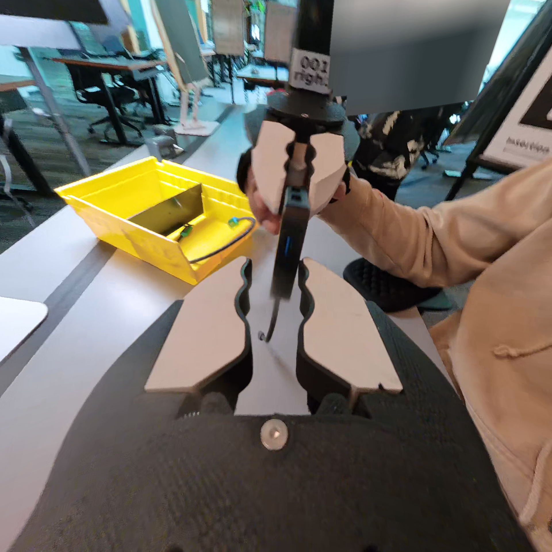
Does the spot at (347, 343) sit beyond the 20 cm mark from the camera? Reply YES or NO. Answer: NO.
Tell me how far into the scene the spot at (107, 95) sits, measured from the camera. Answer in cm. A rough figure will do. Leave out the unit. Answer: 249
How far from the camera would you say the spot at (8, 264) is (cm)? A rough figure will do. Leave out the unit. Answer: 41
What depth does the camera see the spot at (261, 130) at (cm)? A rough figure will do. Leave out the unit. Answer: 18
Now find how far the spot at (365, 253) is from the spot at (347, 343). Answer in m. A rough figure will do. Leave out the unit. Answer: 0.34
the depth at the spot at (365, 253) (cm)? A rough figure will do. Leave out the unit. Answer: 38
